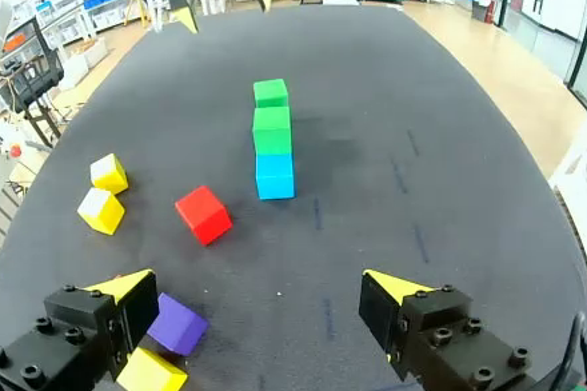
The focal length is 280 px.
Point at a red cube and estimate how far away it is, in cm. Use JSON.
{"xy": [202, 211], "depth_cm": 21.0}
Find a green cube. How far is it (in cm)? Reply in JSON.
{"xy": [274, 135], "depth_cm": 22.2}
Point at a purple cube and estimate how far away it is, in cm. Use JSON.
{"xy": [178, 328], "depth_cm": 15.0}
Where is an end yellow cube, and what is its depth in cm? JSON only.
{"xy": [107, 171], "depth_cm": 25.1}
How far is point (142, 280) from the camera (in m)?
0.09
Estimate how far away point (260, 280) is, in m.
0.20
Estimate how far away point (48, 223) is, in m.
0.26
